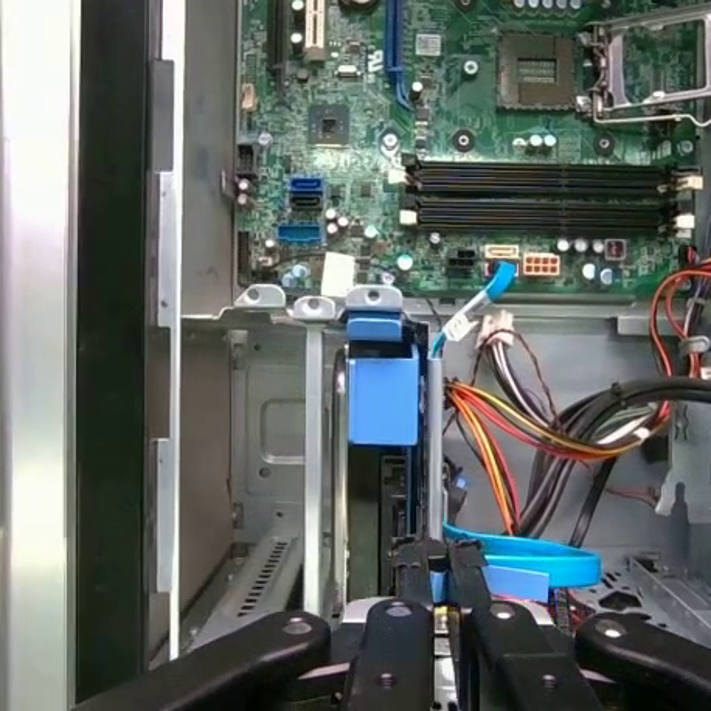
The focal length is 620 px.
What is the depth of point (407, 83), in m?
0.324
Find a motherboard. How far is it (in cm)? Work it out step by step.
Location: (443, 124)
Edges: (238, 131), (697, 131)
Span in the image = 697 - 238 = 459 px
True span ≈ 24.3 cm
Distance = focal length * true span / span in the image = 620 * 24.3 / 459 = 32.8 cm
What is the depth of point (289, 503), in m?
0.338
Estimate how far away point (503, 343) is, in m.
0.319
